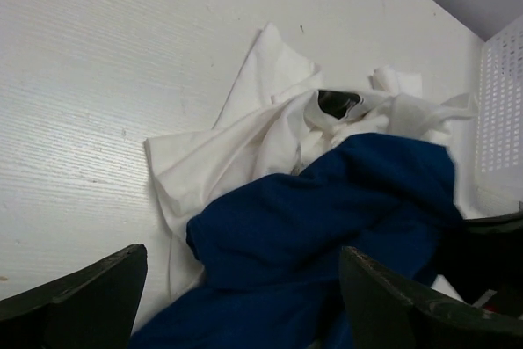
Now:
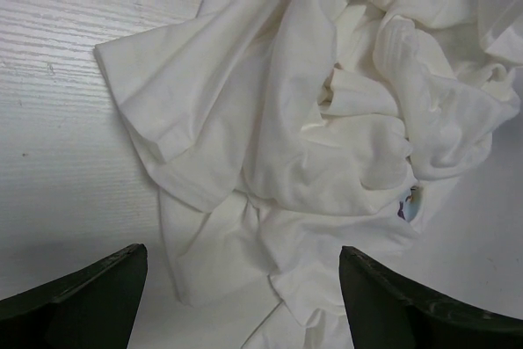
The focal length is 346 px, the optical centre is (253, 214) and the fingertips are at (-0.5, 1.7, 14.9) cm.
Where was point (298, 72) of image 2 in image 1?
[273, 164]
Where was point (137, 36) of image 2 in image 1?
[173, 136]
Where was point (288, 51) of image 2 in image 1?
[269, 151]
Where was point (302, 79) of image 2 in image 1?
[276, 168]
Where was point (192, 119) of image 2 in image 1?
[203, 191]
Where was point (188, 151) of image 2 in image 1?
[197, 209]
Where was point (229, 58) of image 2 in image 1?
[232, 153]
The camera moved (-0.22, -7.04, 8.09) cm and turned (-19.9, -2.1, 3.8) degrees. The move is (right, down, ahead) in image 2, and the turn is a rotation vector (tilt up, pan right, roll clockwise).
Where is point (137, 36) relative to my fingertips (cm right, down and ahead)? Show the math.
Same point in image 1: (173, 136)
Lens distortion: small
Without the rotation = (173, 136) rotated by (19.9, 2.1, -3.8) degrees = (165, 1)
Disparity in y = 1 - 36 = -35 px
Pixels from centre = 1 - 214 = -213 px
Depth = (focal length * move down - pixels from centre * move ahead) / disparity = (346 * (-7.04) - (-213) * 8.09) / (-35) = (-2435.84 - (-1723.17)) / (-35) = -712.67 / (-35) = 20.4 cm
Right of the camera = (x - centre x) * depth / focal length = (137 - 253) * 20.4 / 346 = -6.8 cm
Down from the camera = (y - centre y) * depth / focal length = (36 - 214) * 20.4 / 346 = -10.5 cm
From the fingertips = (right, down, depth) - fingertips = (-6.8, -10.5, 20.4) - (-0.5, 1.7, 14.9) = (-6.3, -12.2, 5.5) cm
Between the fingers? no
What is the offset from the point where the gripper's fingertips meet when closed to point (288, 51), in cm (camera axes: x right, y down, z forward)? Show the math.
Same point in image 1: (269, 151)
Lens distortion: small
Without the rotation = (269, 151) rotated by (19.9, 2.1, -3.8) degrees = (276, 11)
Disparity in y = 11 - 51 = -40 px
Pixels from centre = 11 - 214 = -203 px
Depth = (focal length * move down - pixels from centre * move ahead) / disparity = (346 * (-7.04) - (-203) * 8.09) / (-40) = (-2435.84 - (-1642.27)) / (-40) = -793.57 / (-40) = 19.8 cm
Right of the camera = (x - centre x) * depth / focal length = (288 - 253) * 19.8 / 346 = 2.0 cm
Down from the camera = (y - centre y) * depth / focal length = (51 - 214) * 19.8 / 346 = -9.3 cm
From the fingertips = (right, down, depth) - fingertips = (2.0, -9.3, 19.8) - (-0.5, 1.7, 14.9) = (2.5, -11.0, 4.9) cm
Between the fingers? no
